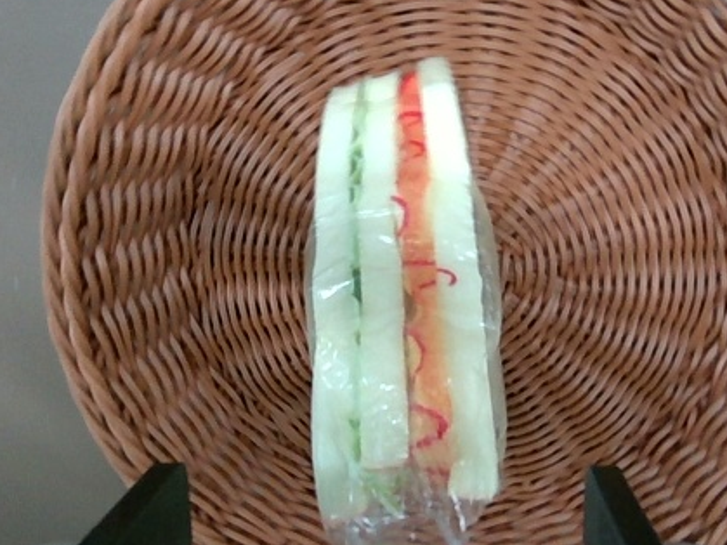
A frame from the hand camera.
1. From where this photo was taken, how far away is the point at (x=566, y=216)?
26.2 cm
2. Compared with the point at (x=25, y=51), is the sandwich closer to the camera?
yes
